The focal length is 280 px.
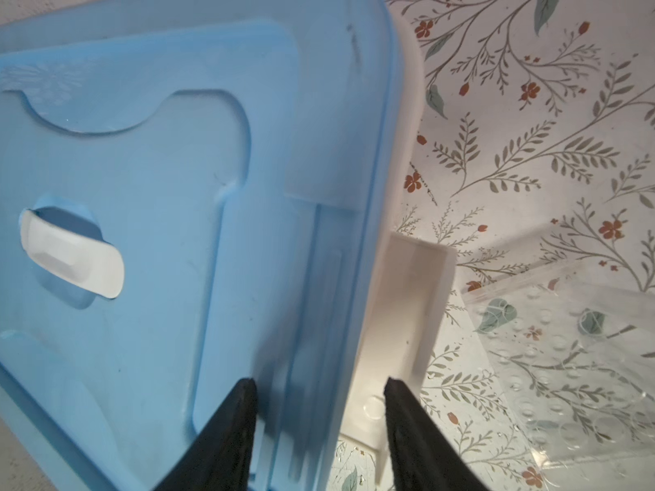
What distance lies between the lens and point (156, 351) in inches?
4.73

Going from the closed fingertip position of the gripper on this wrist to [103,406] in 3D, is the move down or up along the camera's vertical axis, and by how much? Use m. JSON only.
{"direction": "down", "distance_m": 0.027}

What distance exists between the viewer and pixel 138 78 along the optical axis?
115 mm

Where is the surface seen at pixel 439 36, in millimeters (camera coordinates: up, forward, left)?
(177, 246, -101)

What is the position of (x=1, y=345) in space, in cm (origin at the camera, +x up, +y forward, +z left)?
(-6.1, 17.7, 21.5)

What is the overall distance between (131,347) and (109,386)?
0.028 metres

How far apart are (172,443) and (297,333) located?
0.082m

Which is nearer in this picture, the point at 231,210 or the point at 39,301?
the point at 231,210

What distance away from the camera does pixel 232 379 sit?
0.343 feet

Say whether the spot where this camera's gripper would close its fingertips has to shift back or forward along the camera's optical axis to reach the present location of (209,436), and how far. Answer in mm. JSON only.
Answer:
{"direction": "back", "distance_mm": 28}

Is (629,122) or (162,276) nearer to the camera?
(162,276)

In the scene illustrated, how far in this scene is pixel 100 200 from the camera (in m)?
0.130

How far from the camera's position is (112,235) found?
0.128 meters

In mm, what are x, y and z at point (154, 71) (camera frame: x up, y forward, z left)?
(68, 111, 72)

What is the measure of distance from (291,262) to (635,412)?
10.43 inches

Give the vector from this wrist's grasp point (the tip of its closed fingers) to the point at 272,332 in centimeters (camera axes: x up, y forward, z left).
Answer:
(2.0, 0.1, 1.6)

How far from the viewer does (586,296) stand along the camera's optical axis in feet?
0.673

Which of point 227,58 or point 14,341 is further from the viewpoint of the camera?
point 14,341

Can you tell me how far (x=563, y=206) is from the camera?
211 mm

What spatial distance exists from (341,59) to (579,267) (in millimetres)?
232

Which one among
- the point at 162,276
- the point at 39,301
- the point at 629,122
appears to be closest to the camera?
the point at 162,276

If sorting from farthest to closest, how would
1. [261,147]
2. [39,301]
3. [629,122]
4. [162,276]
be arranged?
1. [629,122]
2. [39,301]
3. [162,276]
4. [261,147]

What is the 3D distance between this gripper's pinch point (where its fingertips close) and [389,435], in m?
0.025

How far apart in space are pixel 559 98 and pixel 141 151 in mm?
285

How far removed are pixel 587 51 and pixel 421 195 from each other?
150mm

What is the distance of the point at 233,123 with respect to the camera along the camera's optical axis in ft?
0.318

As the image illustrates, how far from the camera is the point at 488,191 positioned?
23.1 centimetres
